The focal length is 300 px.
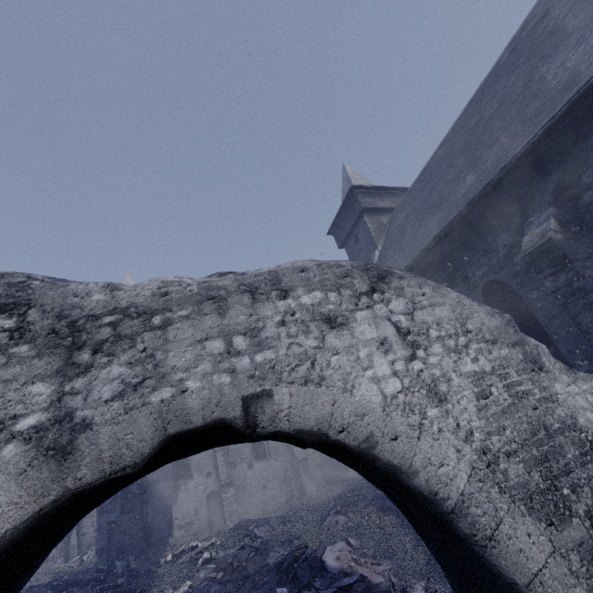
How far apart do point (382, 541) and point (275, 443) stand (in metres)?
11.9

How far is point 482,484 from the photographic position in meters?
1.50

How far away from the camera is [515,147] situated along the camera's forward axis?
280 inches

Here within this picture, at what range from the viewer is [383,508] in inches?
381

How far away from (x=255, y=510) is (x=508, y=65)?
74.4 ft

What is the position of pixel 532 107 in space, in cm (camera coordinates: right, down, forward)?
(579, -466, 729)

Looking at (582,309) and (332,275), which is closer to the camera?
(332,275)

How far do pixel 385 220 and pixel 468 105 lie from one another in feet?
22.5

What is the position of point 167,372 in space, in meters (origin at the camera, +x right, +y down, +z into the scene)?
(-0.69, 0.41, 1.58)

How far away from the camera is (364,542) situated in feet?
24.4

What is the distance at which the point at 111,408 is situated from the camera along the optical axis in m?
1.46

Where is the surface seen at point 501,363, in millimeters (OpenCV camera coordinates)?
(1302, 426, 1881)

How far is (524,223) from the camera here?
714 cm

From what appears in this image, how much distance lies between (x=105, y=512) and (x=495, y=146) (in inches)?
967

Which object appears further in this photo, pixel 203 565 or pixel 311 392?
pixel 203 565

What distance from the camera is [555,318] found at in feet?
22.2

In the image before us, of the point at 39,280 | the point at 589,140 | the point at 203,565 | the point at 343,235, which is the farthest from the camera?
the point at 343,235

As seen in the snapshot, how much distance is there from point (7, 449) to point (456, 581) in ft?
8.40

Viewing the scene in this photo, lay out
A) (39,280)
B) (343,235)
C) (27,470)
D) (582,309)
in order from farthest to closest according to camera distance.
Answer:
(343,235) → (582,309) → (39,280) → (27,470)

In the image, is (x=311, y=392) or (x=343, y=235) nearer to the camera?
(x=311, y=392)

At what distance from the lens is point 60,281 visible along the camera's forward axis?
2115 millimetres

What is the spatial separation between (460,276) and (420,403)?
8.55 m

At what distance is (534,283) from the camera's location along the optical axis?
23.3 feet
